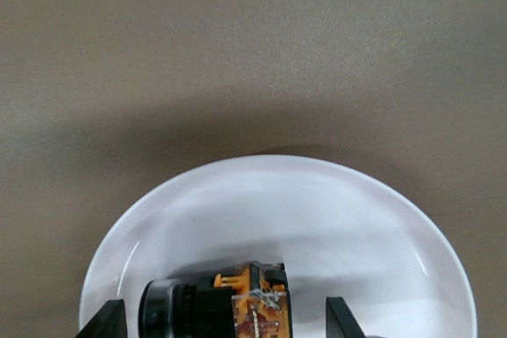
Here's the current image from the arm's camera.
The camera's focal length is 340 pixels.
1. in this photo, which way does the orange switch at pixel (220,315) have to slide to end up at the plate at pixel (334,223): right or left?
Right.
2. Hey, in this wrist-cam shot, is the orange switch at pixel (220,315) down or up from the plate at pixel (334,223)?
Down.
